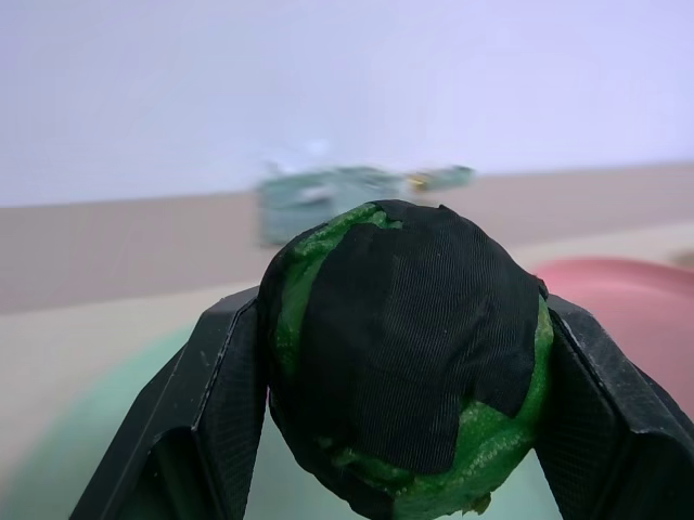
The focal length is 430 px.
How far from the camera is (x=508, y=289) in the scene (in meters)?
0.072

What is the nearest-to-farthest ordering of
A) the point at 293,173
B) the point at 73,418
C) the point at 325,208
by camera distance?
the point at 73,418
the point at 325,208
the point at 293,173

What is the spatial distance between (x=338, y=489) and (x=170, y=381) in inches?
1.29

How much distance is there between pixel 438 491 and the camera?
64 mm

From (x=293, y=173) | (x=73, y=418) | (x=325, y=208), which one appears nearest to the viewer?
(x=73, y=418)

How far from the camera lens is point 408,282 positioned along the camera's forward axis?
0.225 ft

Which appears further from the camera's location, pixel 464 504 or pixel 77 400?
pixel 77 400

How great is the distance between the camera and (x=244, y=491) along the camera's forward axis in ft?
0.235

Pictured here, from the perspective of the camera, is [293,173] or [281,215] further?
[293,173]

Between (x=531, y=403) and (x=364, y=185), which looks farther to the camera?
(x=364, y=185)

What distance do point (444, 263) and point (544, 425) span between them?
34mm

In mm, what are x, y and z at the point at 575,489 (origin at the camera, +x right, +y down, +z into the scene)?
(36, 36, 67)

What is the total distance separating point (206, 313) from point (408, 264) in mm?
37

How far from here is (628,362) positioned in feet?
0.219

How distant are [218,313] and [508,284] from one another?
51mm

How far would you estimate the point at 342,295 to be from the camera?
70mm

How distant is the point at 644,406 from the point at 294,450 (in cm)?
5.6

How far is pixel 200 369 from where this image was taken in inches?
2.54

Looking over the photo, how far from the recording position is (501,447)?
6.8cm

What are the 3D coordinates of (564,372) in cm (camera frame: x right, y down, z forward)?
(3.6, 1.8, 7.0)

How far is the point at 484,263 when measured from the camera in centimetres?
7.3

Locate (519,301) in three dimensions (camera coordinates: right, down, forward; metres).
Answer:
(0.029, 0.007, 0.072)

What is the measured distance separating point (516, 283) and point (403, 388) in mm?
28
